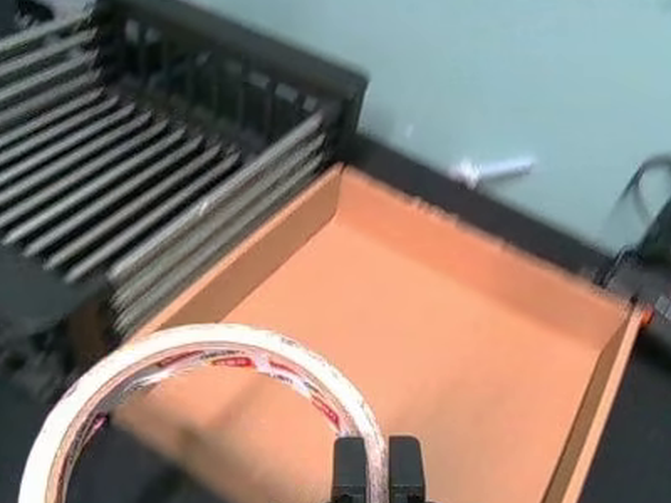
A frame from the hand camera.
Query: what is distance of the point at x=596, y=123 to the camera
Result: 16.8 inches
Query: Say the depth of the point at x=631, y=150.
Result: 16.6 inches
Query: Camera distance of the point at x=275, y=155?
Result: 14.2 inches
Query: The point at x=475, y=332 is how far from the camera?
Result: 15.1 inches
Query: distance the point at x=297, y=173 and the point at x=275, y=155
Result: 1.5 inches
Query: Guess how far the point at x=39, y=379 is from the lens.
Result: 12.6 inches
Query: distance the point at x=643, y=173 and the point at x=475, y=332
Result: 6.3 inches
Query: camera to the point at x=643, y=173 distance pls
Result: 16.7 inches
